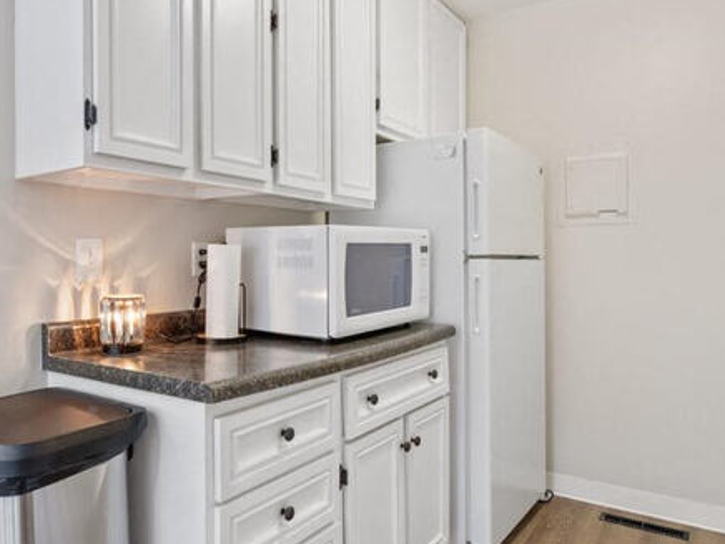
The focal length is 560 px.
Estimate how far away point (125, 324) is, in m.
1.50
